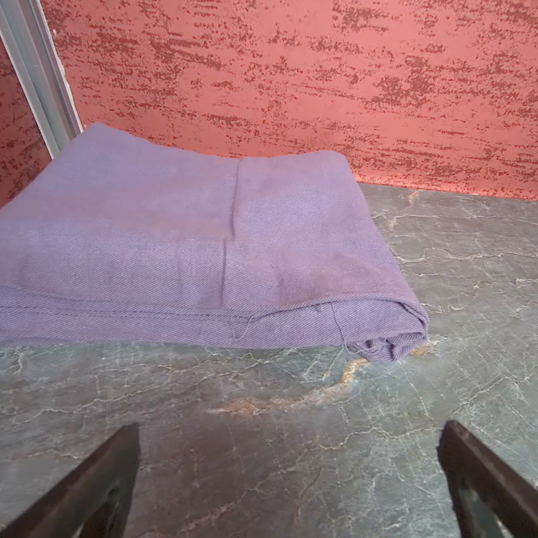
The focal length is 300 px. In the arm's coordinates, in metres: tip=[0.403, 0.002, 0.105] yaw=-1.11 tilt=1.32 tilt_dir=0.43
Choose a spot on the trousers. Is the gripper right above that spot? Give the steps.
Trousers: at (164, 242)
Going straight down, the gripper lands at: (270, 515)
Gap right in the image ~ -0.091 m
Gap up in the image ~ 0.147 m
Image right, in the arm's axes = (cos(yaw), sin(yaw)) = (cos(-1.11), sin(-1.11)) = (0.445, -0.896)
Image up, in the arm's axes = (-sin(yaw), cos(yaw)) = (0.896, 0.445)
Move = gap right * image right + gap up * image up = -0.091 * (0.445, -0.896) + 0.147 * (0.896, 0.445) = (0.091, 0.147) m
Goal = tip + move = (0.403, 0.002) + (0.091, 0.147) = (0.494, 0.149) m
Distance to move = sqrt(0.091**2 + 0.147**2) = 0.173 m
Lined up (within 0.02 m)? 0.173 >= 0.02, so no
